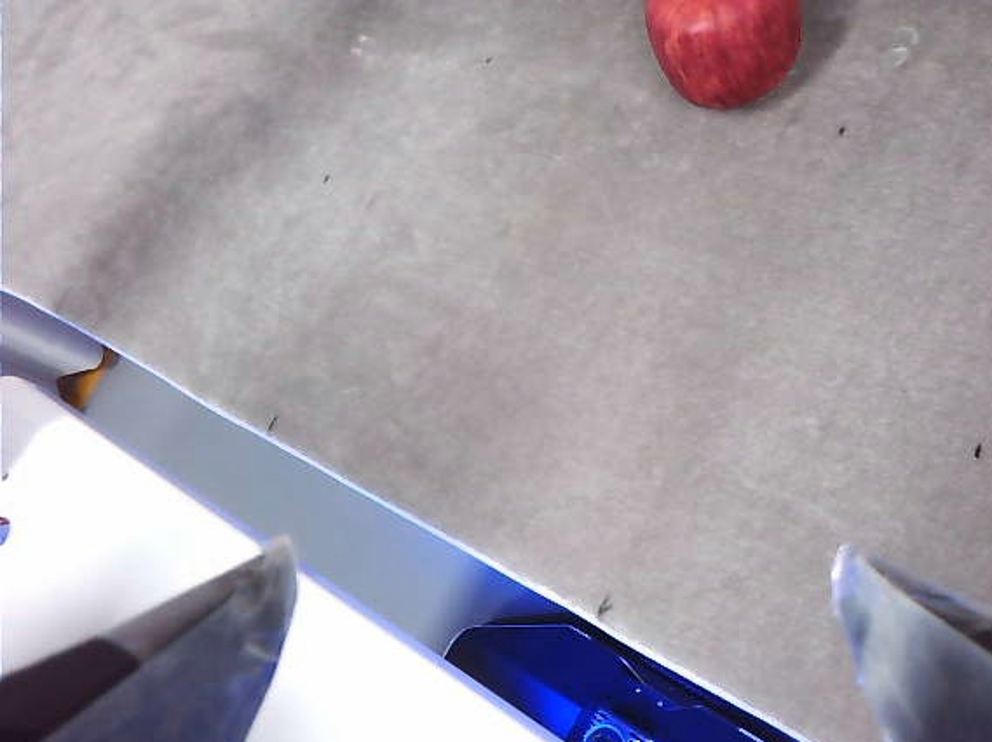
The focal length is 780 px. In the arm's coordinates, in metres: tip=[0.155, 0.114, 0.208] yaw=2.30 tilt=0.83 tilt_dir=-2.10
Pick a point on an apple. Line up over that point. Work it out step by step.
Apple: pixel (722, 46)
Where the gripper would land: (731, 678)
Error right in the image ≈ 0.024 m
Error up in the image ≈ 0.263 m
Image right, in the arm's axes = (cos(yaw), sin(yaw)) = (cos(2.30), sin(2.30)) = (-0.666, 0.746)
Image up, in the arm's axes = (-sin(yaw), cos(yaw)) = (-0.746, -0.666)
Move = error right · image right + error up · image up = 0.024 · (-0.666, 0.746) + 0.263 · (-0.746, -0.666) = (-0.212, -0.157) m
Goal = tip + move = (0.155, 0.114) + (-0.212, -0.157) = (-0.057, -0.043) m
Length of the move = √((-0.212)² + (-0.157)²) = 0.264 m
Lined up before moving (within 0.02 m)? 0.264 ≥ 0.02, so no
